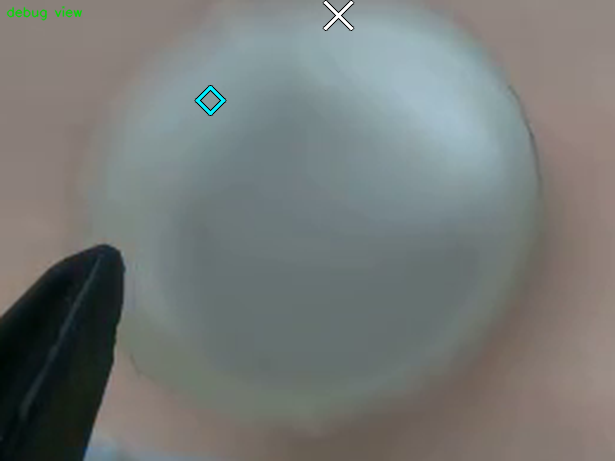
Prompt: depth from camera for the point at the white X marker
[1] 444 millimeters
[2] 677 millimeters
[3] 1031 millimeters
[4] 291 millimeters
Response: 4

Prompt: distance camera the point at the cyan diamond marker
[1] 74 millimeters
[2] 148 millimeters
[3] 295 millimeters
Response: 3

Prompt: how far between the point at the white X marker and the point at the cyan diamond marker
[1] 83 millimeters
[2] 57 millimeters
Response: 2

